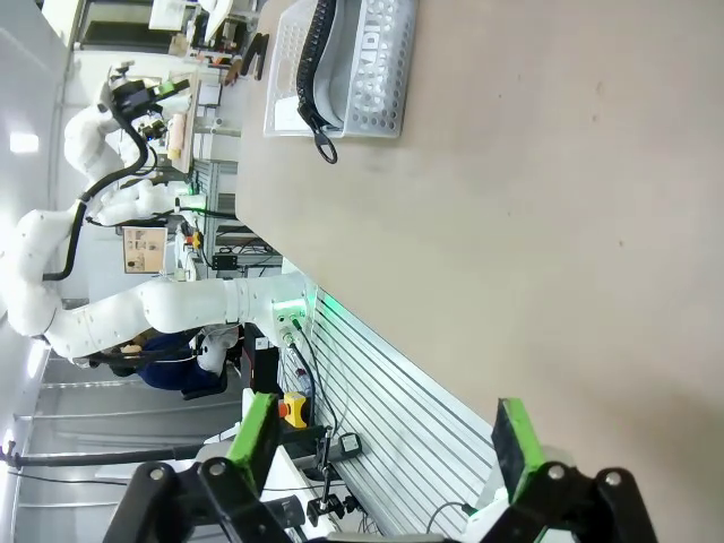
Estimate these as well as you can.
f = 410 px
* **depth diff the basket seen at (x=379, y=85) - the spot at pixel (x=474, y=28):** 2.8 inches
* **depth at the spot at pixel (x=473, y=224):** 13.7 inches
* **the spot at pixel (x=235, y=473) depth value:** 3.6 inches
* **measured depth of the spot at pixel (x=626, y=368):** 9.1 inches
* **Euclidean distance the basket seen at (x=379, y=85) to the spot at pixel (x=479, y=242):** 7.3 inches
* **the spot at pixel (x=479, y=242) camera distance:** 13.5 inches
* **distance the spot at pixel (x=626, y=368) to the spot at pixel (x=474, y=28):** 11.9 inches
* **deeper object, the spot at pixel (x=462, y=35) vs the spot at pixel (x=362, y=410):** The spot at pixel (x=362, y=410)
